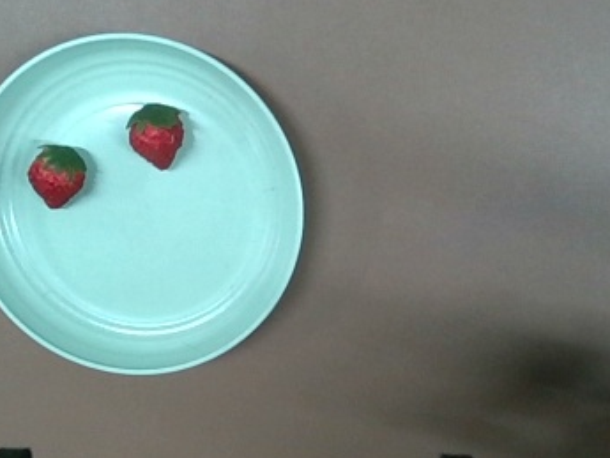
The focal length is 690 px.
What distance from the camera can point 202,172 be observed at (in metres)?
0.40

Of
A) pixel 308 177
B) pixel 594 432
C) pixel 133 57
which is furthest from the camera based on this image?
pixel 594 432

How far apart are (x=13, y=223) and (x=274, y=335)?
0.17 m

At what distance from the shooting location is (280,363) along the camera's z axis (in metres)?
0.43

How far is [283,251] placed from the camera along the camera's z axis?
396 millimetres

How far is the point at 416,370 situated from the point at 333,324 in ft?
0.20

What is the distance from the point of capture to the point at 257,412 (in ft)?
1.44

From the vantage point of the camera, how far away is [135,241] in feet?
1.35

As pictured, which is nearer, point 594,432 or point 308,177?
point 308,177

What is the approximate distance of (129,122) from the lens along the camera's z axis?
14.77 inches

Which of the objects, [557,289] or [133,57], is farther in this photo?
[557,289]

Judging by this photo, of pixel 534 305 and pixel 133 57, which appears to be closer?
pixel 133 57

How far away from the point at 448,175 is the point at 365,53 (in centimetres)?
8.6

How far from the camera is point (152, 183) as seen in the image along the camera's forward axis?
15.85 inches

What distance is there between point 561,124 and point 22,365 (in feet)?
1.19

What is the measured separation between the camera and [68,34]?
1.279 feet

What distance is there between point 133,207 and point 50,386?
5.32 inches

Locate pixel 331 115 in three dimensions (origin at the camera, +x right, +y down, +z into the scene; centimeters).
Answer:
(1.5, -6.5, 39.9)

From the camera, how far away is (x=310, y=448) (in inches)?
17.53

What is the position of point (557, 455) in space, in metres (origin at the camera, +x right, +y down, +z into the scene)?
(0.163, 0.146, 0.445)

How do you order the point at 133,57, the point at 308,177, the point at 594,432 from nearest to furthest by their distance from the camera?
the point at 133,57 < the point at 308,177 < the point at 594,432

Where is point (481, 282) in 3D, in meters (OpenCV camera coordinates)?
(0.107, 0.032, 0.420)

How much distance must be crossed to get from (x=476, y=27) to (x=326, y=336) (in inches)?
7.97
